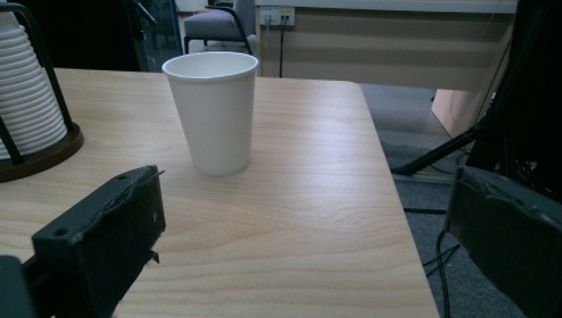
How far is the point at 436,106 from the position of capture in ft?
6.614

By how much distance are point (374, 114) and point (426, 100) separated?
582 millimetres

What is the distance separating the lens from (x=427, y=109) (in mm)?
2116

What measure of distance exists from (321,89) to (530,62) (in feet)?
3.355

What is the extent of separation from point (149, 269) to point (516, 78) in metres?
1.342

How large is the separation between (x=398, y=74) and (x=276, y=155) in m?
1.427

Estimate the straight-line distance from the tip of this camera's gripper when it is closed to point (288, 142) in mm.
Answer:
197

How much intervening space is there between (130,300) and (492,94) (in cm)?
177.4

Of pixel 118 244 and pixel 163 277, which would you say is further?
pixel 163 277

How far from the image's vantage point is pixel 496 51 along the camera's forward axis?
1.371m

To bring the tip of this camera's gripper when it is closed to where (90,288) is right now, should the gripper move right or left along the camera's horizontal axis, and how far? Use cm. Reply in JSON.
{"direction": "left", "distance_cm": 4.6}

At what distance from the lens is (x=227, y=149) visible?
23.8 cm

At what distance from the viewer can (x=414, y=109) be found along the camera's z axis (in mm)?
2112

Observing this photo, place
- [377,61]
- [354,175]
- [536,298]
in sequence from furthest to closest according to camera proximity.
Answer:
[377,61] > [354,175] > [536,298]

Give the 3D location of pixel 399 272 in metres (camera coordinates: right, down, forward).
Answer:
(0.072, 0.069, 0.173)

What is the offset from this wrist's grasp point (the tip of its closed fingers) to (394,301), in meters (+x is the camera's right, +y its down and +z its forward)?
(0.054, 0.072, 0.045)

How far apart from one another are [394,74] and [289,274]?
5.047ft

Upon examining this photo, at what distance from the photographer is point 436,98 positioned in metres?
2.024

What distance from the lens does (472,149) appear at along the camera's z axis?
1283 millimetres

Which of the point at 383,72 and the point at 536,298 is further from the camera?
the point at 383,72

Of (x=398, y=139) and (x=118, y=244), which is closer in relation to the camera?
(x=118, y=244)

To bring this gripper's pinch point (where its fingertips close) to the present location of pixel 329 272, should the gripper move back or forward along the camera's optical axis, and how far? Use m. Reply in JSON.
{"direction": "forward", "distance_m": 0.061}

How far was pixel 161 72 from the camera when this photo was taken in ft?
6.067

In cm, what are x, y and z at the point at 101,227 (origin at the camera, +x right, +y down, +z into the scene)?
(-3.8, 1.5, 6.1)

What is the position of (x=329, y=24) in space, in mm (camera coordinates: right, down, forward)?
(243, -663, 1416)

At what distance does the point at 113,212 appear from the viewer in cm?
6.5

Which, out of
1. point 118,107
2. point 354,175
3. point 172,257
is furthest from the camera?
point 118,107
